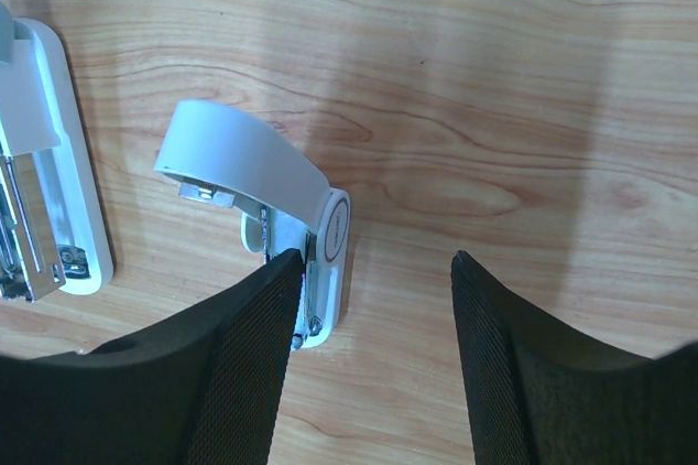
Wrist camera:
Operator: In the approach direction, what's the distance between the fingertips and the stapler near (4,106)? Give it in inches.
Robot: 1.5 inches
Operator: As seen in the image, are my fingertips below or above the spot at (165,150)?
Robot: below
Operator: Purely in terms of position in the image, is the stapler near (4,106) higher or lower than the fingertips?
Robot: higher
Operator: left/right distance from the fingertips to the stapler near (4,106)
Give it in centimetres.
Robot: left 12.0 centimetres
